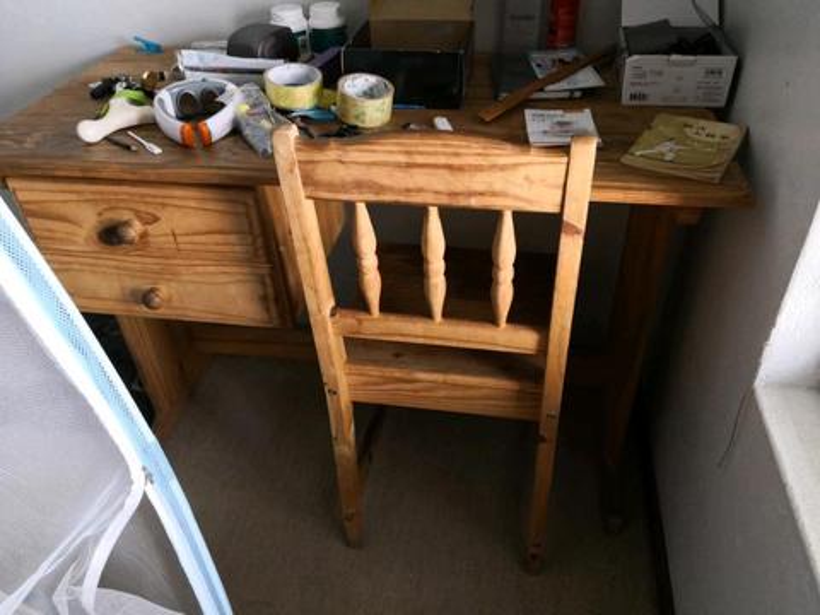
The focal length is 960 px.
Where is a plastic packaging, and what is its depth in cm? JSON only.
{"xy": [257, 120], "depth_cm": 158.8}
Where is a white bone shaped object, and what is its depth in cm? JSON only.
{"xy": [115, 120], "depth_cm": 161.5}
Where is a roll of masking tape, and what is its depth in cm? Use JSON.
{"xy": [364, 99], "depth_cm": 156.3}
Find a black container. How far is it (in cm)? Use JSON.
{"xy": [415, 58], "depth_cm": 163.8}
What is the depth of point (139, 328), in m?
2.067
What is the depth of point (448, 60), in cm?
162.1
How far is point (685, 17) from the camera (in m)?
1.693
